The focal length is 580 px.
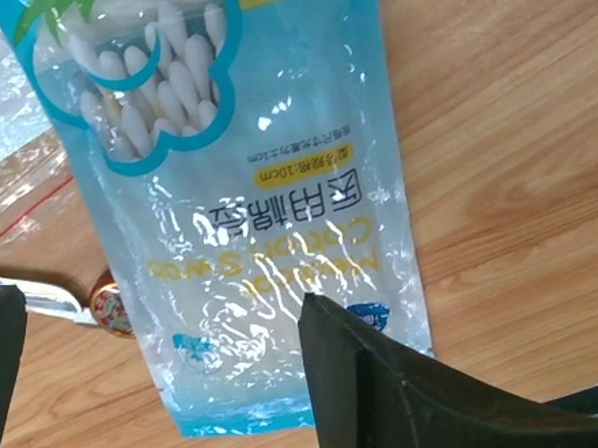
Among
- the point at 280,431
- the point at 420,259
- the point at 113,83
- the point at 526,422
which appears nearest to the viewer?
the point at 526,422

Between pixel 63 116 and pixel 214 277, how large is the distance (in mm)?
65

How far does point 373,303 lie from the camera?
0.184 m

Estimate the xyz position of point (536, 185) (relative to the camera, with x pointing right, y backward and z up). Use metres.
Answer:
(0.063, -0.173, 0.010)

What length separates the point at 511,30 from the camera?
15.5 cm

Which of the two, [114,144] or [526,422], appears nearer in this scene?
[526,422]

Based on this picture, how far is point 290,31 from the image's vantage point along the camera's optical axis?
14.2cm

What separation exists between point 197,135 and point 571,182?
101 millimetres

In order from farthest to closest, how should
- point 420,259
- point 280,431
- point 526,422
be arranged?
point 280,431
point 420,259
point 526,422

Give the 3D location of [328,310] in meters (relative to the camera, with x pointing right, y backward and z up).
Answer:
(0.006, -0.127, -0.018)

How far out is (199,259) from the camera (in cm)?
17.4

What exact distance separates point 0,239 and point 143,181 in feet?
0.214

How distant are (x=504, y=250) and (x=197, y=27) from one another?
10.8 centimetres

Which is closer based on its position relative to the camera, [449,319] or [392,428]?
[392,428]

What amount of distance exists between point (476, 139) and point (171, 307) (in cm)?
10.1

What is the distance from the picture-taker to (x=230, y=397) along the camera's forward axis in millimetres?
202

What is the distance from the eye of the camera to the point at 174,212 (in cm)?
16.6

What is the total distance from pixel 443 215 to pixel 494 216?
1.3cm

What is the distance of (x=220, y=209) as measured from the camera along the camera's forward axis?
165 mm

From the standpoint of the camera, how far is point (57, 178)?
0.174 metres

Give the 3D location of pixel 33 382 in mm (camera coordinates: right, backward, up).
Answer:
(-106, -218, -64)

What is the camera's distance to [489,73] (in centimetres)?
15.9

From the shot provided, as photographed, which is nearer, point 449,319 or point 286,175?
point 286,175
